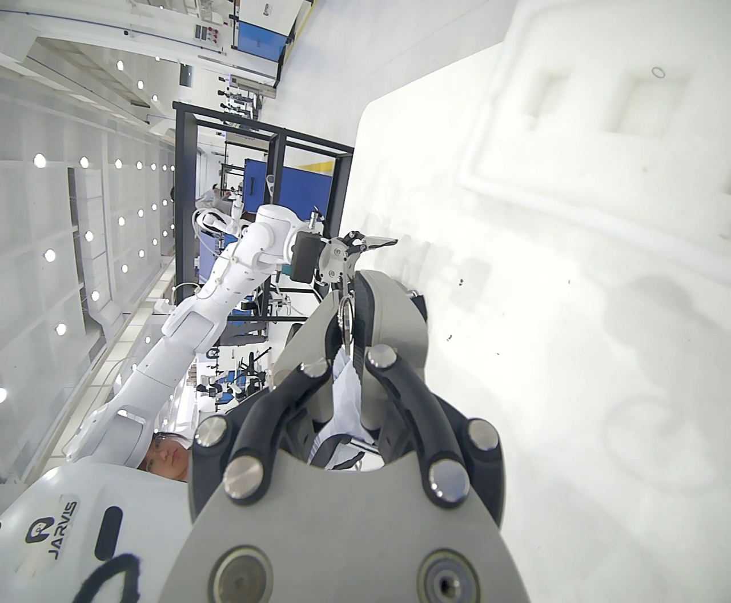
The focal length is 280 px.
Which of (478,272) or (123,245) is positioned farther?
(123,245)

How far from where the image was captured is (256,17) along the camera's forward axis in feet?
11.839

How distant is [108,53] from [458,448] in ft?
21.607

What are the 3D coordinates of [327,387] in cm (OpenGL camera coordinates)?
(-0.9, -2.9, -8.3)

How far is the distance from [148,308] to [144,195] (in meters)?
2.315

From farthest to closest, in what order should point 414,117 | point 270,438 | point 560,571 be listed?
point 414,117
point 560,571
point 270,438

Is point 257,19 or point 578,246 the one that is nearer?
point 578,246

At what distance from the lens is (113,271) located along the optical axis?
4.919 meters

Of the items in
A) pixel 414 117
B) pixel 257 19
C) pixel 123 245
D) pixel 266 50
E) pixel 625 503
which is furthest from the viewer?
pixel 123 245

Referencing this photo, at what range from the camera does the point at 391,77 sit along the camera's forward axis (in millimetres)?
1649

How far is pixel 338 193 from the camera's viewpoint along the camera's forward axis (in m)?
1.348

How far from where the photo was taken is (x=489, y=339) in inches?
13.34

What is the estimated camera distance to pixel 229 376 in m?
4.324

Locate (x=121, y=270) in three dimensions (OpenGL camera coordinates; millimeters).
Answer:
(-4552, 398, -5110)

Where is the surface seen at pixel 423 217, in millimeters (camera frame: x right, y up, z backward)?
(111, 124, -460)

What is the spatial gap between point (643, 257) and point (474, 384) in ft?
0.740

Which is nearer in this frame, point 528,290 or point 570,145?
point 570,145

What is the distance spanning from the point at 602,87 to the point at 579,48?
4.8 cm

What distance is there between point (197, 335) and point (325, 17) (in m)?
3.921

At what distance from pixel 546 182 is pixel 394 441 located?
0.278 meters

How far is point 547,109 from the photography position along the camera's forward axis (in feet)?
0.817

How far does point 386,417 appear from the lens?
0.086 meters

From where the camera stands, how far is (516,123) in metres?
0.276
